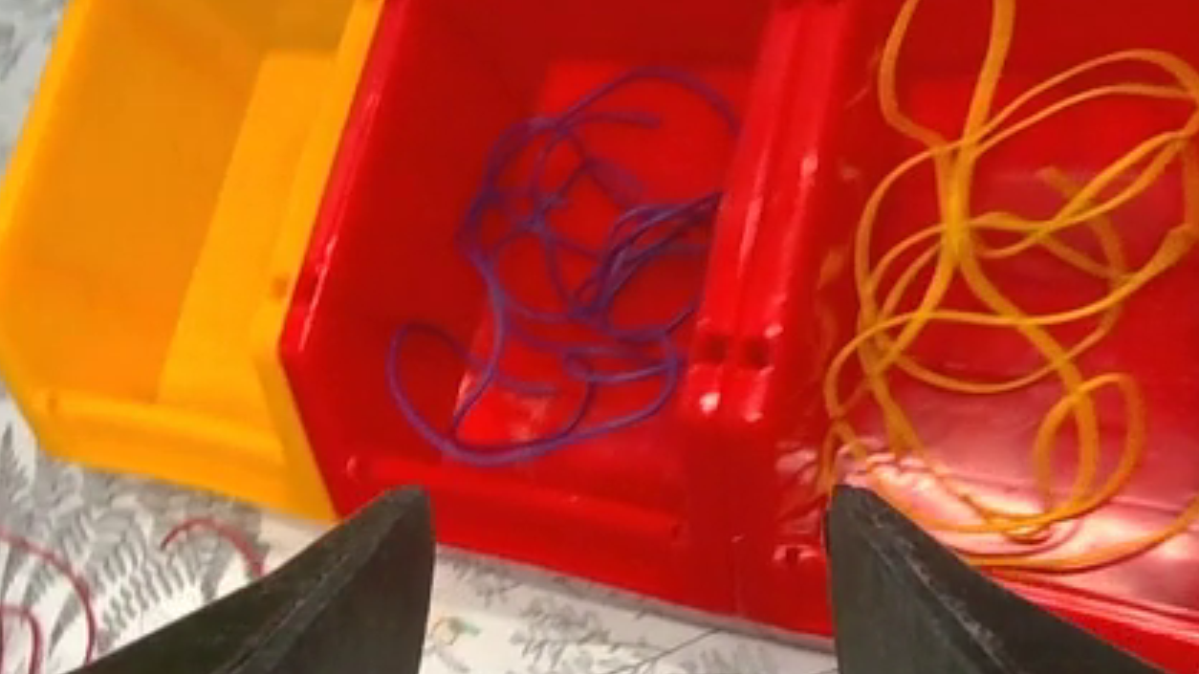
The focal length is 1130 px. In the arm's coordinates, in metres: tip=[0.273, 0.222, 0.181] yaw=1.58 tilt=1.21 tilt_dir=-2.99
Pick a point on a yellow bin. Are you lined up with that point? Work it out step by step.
Yellow bin: at (141, 242)
Spot straight below the gripper: (852, 627)
Gap right in the image: about -0.227 m
Gap up in the image: about 0.130 m
Image right, in the arm's axes = (cos(yaw), sin(yaw)) = (cos(1.58), sin(1.58)) = (-0.009, 1.000)
Image up, in the arm's axes = (-sin(yaw), cos(yaw)) = (-1.000, -0.009)
Move = gap right * image right + gap up * image up = -0.227 * (-0.009, 1.000) + 0.130 * (-1.000, -0.009) = (-0.128, -0.228) m
New position = tip + move = (0.273, 0.222) + (-0.128, -0.228) = (0.145, -0.006) m
Distance to move = sqrt((-0.128)^2 + (-0.228)^2) = 0.261 m
Lined up (within 0.02 m)? 0.261 >= 0.02, so no
